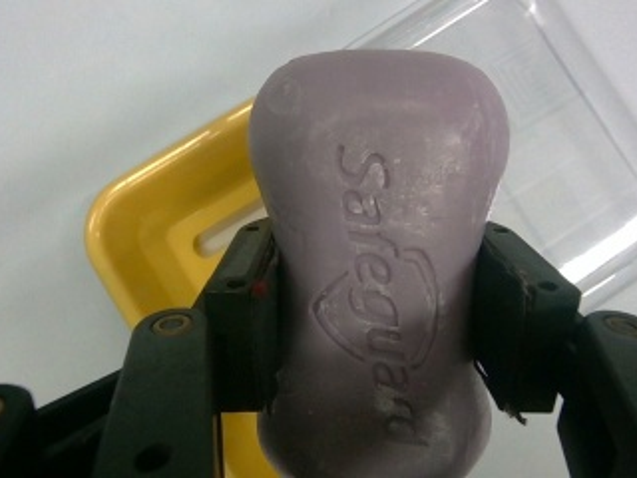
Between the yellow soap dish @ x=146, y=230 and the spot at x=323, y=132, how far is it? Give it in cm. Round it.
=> 11
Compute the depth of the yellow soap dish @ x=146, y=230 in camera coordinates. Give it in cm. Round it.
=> 16
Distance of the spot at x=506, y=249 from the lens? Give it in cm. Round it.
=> 8
